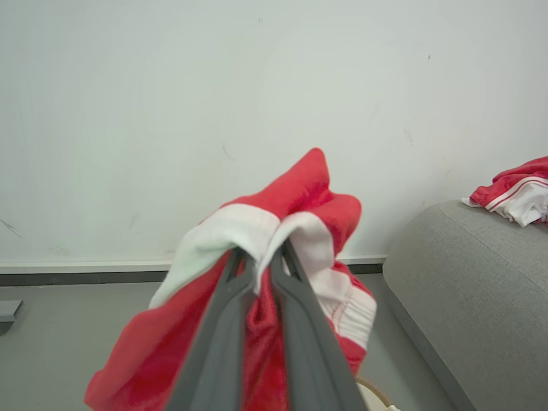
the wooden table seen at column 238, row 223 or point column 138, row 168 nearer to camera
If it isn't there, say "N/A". N/A
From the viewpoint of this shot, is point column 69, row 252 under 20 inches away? No.
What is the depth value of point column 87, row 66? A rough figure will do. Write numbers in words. Eighteen inches.
